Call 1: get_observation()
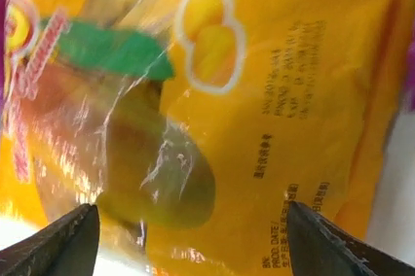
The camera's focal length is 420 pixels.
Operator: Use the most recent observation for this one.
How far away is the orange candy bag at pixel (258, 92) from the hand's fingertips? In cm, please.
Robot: About 4.8 cm from the orange candy bag at pixel (258, 92).
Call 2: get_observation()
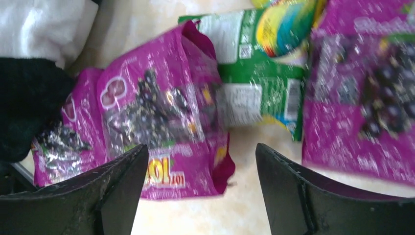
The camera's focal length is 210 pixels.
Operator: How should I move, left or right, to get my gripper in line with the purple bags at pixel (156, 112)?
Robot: Left.
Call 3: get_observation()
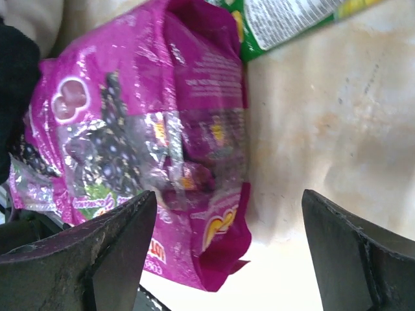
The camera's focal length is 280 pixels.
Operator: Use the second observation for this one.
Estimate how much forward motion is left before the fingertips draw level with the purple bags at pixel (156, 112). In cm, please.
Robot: 4.5 cm.
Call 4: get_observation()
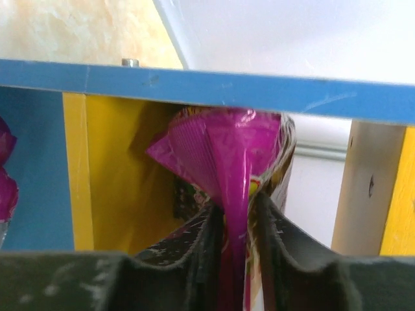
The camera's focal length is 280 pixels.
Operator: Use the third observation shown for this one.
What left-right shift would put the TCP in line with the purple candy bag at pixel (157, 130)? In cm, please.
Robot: Looks like 3.6 cm left.
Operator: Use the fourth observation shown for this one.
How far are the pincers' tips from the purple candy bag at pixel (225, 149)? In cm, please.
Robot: That's about 4.3 cm.
